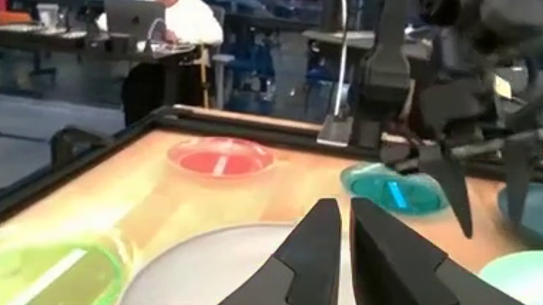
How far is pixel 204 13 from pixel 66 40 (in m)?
0.73

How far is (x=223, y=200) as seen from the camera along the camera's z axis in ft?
1.82

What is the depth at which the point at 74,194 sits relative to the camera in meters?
0.53

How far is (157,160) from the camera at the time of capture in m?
0.65

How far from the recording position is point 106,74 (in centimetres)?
349.8

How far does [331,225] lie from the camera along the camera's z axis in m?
0.09

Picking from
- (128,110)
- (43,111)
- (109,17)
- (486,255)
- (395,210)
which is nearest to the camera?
(486,255)

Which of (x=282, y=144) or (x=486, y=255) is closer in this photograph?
(x=486, y=255)

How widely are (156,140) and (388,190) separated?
1.187 feet

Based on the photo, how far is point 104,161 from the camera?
63.1 cm

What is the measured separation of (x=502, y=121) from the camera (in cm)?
40.4

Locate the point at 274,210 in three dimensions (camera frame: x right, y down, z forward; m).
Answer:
(0.004, 0.067, 0.542)

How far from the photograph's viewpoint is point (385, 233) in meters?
0.08

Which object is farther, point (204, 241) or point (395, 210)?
point (395, 210)

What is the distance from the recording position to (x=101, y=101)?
355.1 centimetres

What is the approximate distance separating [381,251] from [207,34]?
7.950 ft

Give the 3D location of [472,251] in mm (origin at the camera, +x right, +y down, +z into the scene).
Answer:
(216, 106, 486)

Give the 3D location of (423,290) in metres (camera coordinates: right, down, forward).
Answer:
(0.021, 0.019, 0.063)

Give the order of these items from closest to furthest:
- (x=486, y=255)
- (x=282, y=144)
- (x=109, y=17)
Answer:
(x=486, y=255), (x=282, y=144), (x=109, y=17)

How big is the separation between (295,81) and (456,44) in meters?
3.02

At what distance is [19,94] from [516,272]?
3.90 metres

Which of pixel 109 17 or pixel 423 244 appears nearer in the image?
pixel 423 244

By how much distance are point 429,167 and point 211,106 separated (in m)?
2.27
